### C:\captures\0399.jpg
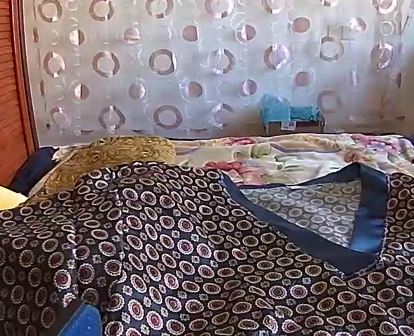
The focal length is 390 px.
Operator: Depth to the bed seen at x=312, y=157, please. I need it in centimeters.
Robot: 128 centimetres
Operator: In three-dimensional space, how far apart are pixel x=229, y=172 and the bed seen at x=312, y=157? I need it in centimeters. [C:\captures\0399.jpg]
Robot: 30 centimetres
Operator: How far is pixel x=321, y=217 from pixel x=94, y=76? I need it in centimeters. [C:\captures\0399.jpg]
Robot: 187 centimetres
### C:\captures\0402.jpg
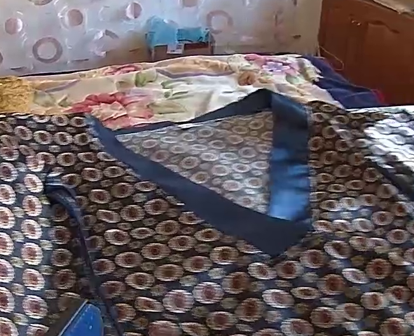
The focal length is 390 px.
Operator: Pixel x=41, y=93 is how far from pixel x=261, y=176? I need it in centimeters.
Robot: 98 centimetres
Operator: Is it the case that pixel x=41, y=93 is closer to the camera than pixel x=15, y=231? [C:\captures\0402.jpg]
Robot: nope
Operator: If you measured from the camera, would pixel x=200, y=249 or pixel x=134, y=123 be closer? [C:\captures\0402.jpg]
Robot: pixel x=200, y=249
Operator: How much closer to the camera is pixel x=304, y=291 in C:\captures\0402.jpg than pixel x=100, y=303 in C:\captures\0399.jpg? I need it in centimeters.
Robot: 5 centimetres
